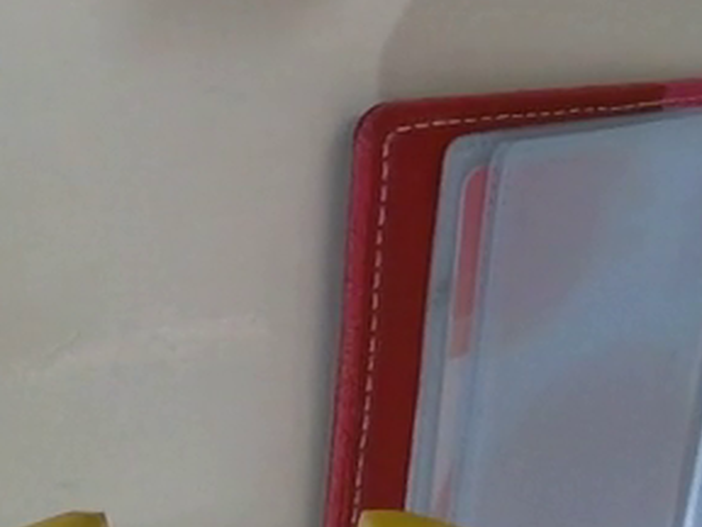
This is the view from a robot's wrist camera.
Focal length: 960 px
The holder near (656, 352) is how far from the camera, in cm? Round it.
It's 16 cm away.
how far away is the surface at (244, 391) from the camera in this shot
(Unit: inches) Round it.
The depth is 5 in.
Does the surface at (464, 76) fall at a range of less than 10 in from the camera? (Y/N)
Y
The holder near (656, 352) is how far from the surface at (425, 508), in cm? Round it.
Around 5 cm.
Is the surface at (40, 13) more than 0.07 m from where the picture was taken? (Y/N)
Y
